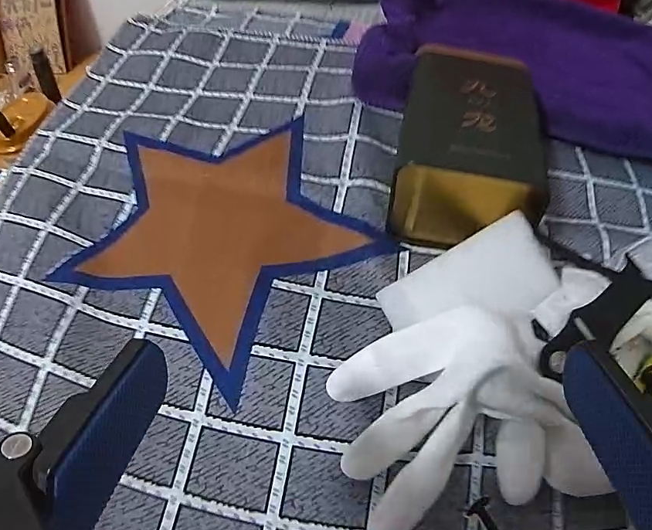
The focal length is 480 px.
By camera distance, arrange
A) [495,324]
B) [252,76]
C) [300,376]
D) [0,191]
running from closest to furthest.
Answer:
[495,324] < [300,376] < [0,191] < [252,76]

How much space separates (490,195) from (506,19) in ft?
0.996

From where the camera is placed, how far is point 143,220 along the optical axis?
27.1 cm

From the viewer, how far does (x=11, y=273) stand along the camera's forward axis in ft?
0.789

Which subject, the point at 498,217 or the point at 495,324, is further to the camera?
the point at 498,217

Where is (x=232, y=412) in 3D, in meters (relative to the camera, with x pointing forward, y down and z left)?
(0.211, 0.069, 0.044)

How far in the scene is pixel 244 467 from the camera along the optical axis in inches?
7.75

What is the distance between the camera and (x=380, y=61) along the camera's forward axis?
0.303 metres

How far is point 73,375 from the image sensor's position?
8.39 inches

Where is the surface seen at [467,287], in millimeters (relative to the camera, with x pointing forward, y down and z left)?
(199, 11, -61)

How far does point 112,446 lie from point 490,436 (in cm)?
17.2

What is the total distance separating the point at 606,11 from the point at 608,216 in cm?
28.2

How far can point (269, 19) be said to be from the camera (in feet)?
1.309

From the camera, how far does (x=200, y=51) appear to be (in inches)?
14.53

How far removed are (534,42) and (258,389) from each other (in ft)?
1.317

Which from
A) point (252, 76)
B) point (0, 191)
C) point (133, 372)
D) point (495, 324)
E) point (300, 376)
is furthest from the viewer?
point (252, 76)

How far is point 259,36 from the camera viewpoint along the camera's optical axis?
383 mm

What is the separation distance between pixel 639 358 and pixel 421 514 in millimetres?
132

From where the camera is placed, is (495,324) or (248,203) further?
(248,203)

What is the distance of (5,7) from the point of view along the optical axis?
0.586 meters

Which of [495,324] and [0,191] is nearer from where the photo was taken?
[495,324]

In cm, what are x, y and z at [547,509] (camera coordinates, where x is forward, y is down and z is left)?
(18.2, 11.7, -9.8)

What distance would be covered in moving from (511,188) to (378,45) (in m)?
0.155
